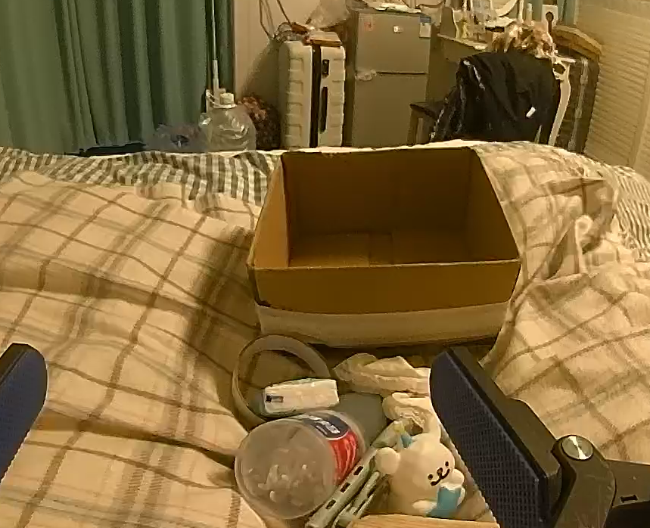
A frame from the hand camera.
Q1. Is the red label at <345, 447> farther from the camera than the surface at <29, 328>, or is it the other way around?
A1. the surface at <29, 328>

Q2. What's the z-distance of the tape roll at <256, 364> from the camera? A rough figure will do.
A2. 399 mm

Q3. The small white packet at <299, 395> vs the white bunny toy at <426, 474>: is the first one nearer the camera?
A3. no

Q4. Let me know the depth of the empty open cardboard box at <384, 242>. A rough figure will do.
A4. 532 mm

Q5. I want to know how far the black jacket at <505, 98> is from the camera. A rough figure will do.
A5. 1467 mm

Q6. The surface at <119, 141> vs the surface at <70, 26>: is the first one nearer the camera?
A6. no

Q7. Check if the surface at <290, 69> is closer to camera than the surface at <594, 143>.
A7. yes

